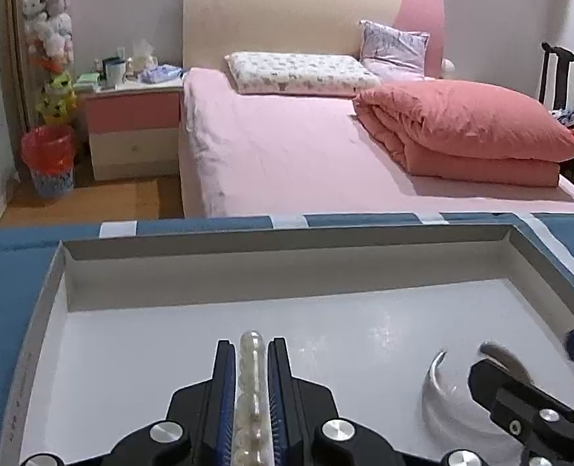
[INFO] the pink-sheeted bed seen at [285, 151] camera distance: 1.18 metres.
